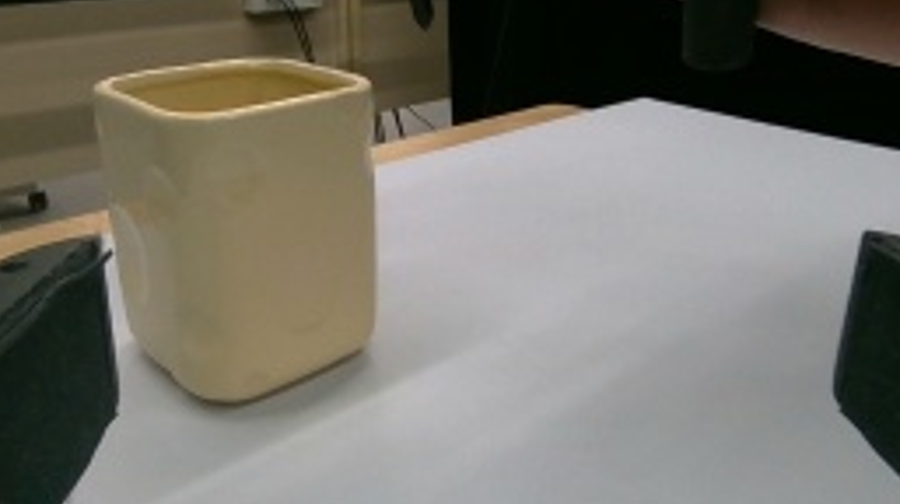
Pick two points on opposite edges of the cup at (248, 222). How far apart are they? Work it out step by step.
True size ≈ 13.3 cm
Endpoints: (227, 60), (271, 390)
Size in the image = sqrt((271 - 227)^2 + (390 - 60)^2) = 333 px
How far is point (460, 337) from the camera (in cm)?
32.0
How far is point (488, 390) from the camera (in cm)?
28.6
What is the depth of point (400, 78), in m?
1.826
